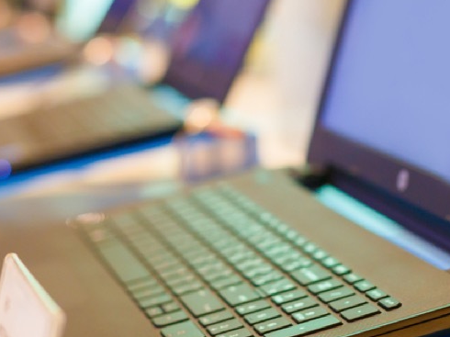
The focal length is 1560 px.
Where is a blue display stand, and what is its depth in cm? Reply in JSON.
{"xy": [39, 174], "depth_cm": 107.8}
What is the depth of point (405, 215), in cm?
80.1
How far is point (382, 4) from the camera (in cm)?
89.2
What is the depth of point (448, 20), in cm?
81.2
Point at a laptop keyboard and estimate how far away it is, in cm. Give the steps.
Location: (229, 275)
Endpoints: (88, 236), (394, 308)
Size in the image = √((394 - 88)² + (308 - 236)²) = 314 px
Real size ≈ 15.1 cm
Distance from the camera = focal length · real size / size in the image = 1560 · 15.1 / 314 = 75.0 cm
